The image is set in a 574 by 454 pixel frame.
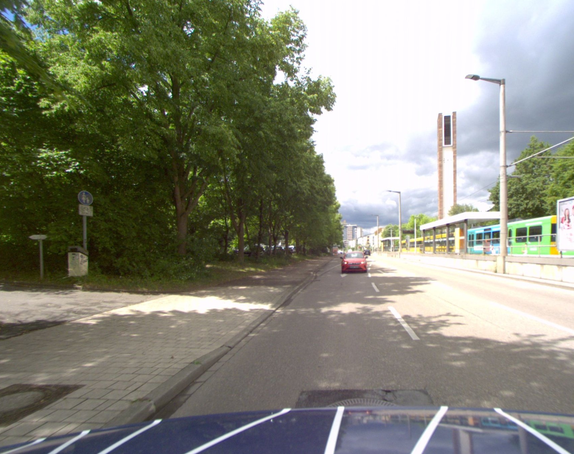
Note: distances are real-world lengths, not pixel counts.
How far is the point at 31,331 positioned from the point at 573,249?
14619mm

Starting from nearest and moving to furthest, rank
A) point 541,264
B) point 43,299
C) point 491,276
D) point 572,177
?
1. point 43,299
2. point 541,264
3. point 491,276
4. point 572,177

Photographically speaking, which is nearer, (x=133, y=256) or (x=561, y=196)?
(x=133, y=256)

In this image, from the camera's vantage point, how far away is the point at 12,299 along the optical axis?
8.78m

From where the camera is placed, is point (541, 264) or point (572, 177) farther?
point (572, 177)

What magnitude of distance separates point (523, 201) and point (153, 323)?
33189 millimetres

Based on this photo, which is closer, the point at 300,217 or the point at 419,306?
the point at 419,306

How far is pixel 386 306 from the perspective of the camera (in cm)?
817

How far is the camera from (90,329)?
666 cm

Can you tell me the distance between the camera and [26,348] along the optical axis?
18.1ft

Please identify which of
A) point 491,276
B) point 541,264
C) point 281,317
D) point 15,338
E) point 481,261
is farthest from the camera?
point 481,261

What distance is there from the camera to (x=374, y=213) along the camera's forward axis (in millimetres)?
70171

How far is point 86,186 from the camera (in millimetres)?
13478

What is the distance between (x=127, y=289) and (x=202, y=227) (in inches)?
692

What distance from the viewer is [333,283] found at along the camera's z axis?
1491cm

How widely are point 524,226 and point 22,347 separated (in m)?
26.1

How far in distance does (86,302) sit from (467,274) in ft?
52.9

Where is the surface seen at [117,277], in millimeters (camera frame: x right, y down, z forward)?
(-5990, 1923, 12346)

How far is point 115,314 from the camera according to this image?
778 cm

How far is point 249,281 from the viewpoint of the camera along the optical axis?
15614 millimetres

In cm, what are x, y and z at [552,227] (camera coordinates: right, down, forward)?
(1697, -7, 1688)

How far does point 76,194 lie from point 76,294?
3221mm

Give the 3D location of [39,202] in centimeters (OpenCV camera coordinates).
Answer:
(-732, -67, 1097)
